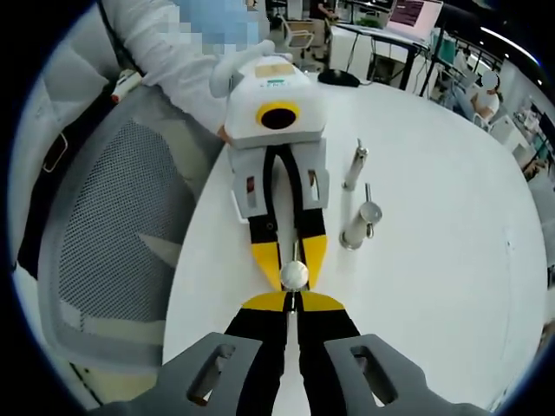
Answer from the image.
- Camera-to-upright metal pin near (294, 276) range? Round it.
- about 11cm
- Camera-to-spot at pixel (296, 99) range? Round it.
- about 9cm
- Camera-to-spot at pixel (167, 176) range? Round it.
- about 26cm
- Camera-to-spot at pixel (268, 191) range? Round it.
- about 16cm
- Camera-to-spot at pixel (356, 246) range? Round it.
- about 18cm
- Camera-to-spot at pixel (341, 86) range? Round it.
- about 37cm
